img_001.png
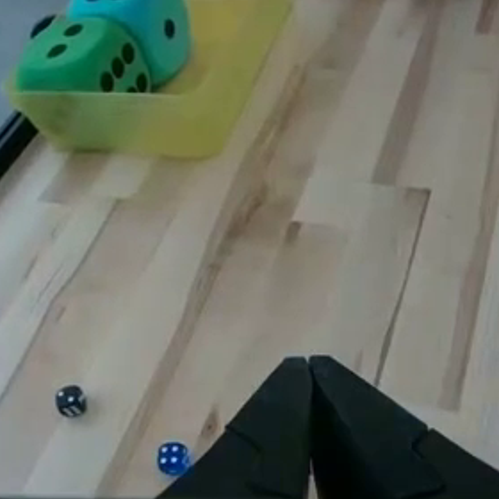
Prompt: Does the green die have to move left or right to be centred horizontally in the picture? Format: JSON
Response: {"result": "right"}

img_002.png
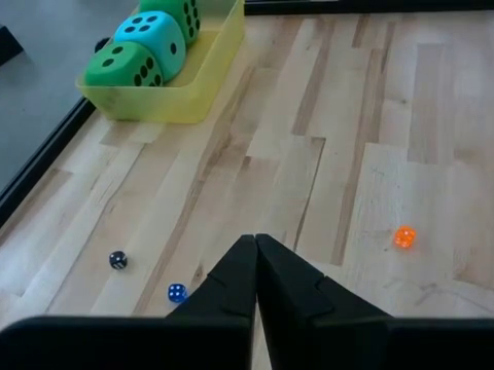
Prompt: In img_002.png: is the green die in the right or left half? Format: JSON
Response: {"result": "left"}

